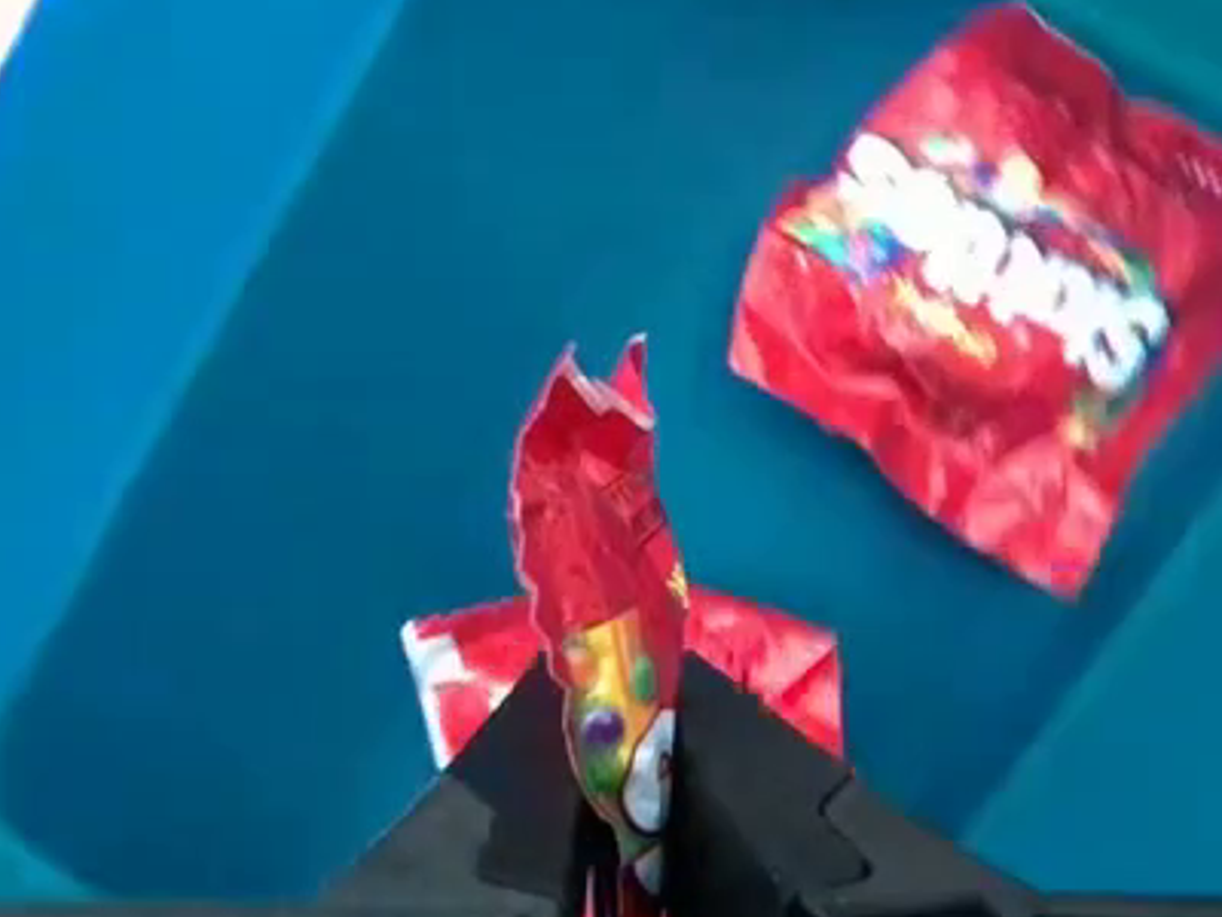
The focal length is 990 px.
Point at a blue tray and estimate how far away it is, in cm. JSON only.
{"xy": [340, 178], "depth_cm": 18.0}
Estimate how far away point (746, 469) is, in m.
0.174
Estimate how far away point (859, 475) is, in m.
0.172
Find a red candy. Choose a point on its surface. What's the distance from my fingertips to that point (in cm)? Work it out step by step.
Where the fingertips would meet: at (613, 692), depth ≈ 11.0 cm
Red candy: at (1012, 282), depth ≈ 15.4 cm
Ahead = object depth - fingertip depth = 15.4 - 11.0 = 4.4 cm
Right of the fingertips ≈ 6.7 cm
Down from the fingertips ≈ -5.6 cm
Total distance = √(ahead² + right² + down²) = √(4.4² + 6.7² + (-5.6)²) = 9.8 cm
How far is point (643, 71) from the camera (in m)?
0.171
